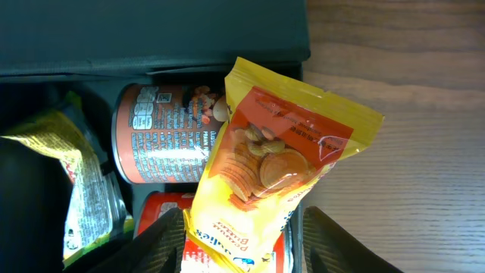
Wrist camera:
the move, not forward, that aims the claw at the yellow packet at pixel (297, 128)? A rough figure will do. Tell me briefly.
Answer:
Just 24 millimeters to the right and 31 millimeters up.
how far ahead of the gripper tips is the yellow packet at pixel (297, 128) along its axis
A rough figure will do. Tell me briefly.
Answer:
22 millimeters in the pointing direction.
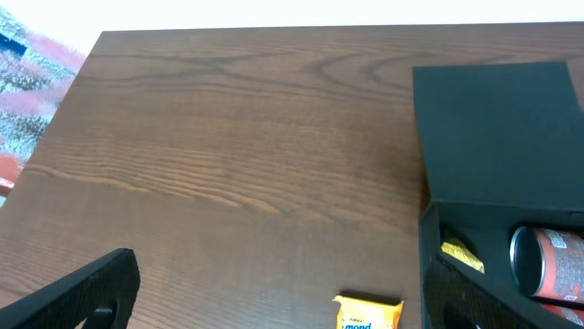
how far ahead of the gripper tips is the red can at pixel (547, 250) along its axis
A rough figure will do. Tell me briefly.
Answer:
149 millimeters in the pointing direction.
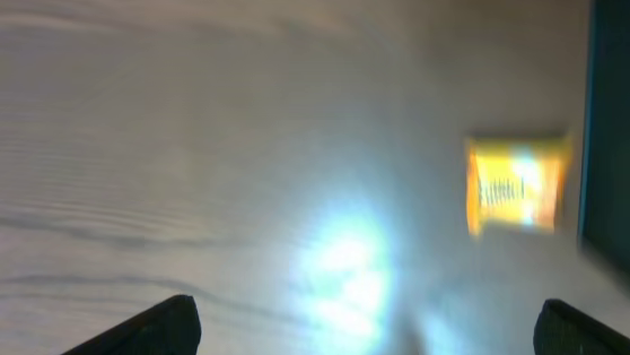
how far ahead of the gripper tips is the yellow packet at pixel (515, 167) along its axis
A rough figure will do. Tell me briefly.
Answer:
169 millimeters in the pointing direction.
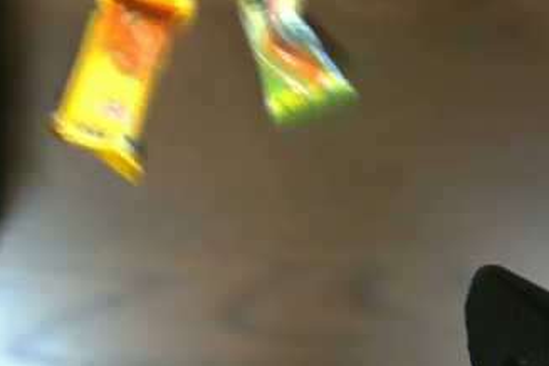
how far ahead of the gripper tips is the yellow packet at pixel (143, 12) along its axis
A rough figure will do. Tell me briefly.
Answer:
254 millimeters in the pointing direction.
